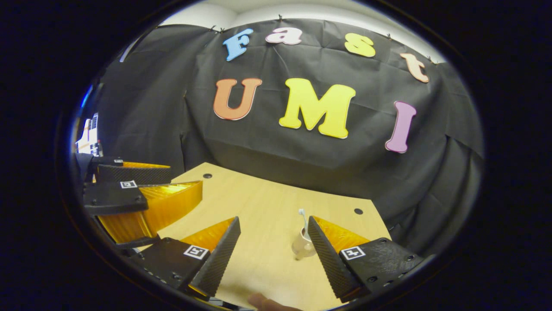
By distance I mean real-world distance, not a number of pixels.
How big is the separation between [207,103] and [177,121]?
0.31 metres

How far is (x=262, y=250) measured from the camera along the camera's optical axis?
339 mm

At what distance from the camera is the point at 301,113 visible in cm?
66.8

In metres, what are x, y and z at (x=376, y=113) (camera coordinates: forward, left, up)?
(0.528, -0.504, 0.267)

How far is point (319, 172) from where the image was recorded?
2.297 feet

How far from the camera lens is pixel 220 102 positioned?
78.3 cm

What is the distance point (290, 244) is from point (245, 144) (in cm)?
62.9

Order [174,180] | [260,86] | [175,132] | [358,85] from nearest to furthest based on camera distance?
[358,85], [174,180], [260,86], [175,132]

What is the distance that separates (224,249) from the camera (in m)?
0.09

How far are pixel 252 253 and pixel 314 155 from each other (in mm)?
570

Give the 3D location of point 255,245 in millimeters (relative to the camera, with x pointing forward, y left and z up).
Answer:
(353, 66, -305)

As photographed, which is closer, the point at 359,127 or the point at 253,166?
the point at 359,127

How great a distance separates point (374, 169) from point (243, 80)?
959mm

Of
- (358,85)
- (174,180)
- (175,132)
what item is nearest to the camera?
(358,85)

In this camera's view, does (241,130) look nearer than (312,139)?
No

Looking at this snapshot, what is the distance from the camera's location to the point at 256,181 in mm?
757

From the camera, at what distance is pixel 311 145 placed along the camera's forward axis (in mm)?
685

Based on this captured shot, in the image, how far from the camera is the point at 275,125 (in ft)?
2.37

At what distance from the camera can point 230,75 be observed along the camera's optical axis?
72.3 cm

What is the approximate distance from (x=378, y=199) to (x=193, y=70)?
1660 millimetres

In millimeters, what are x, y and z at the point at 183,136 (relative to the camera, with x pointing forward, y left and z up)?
(913, 749, 212)

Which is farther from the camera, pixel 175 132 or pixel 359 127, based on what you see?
pixel 175 132

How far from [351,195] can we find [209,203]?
28.94 inches
